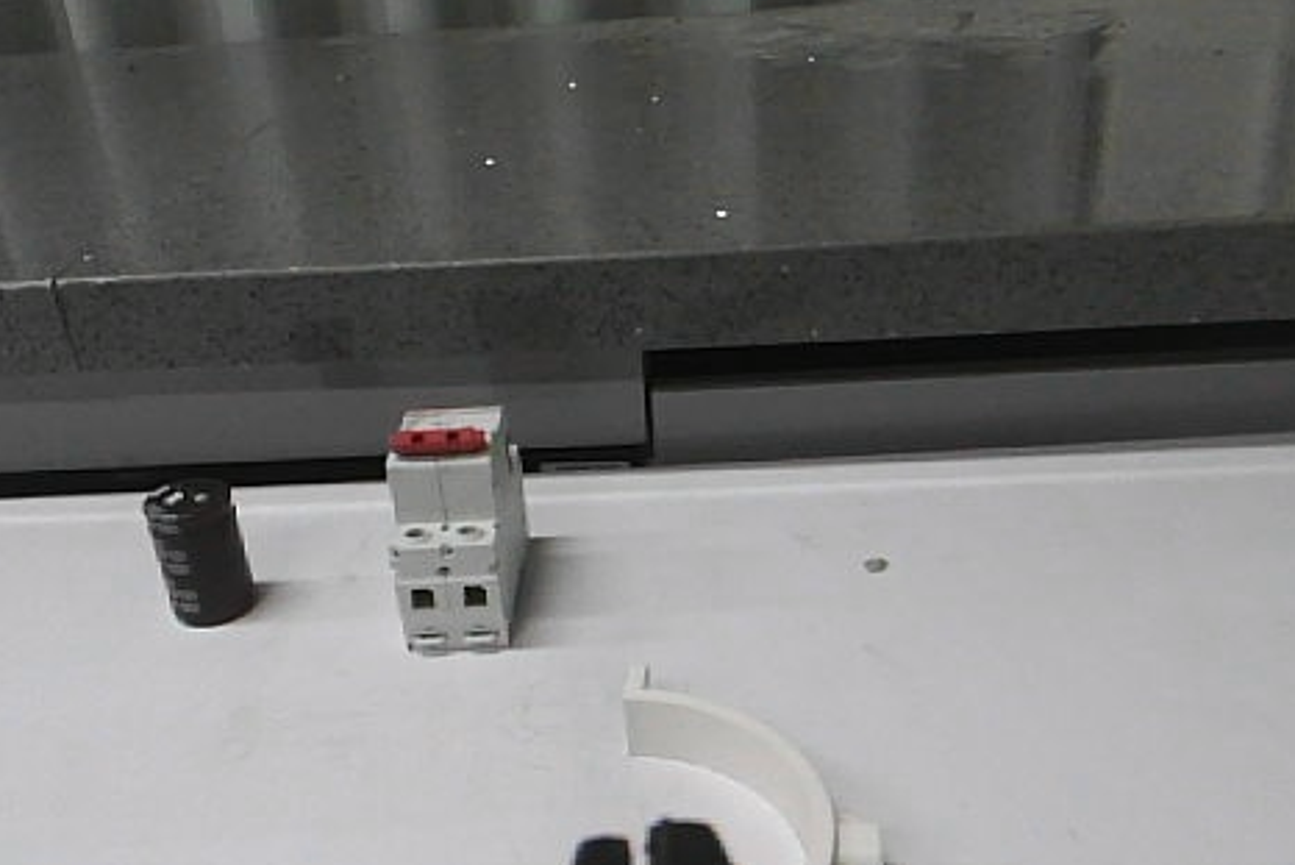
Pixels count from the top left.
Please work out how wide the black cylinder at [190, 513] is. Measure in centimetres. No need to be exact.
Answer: 3 cm.
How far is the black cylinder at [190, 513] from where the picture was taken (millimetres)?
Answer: 468 mm.
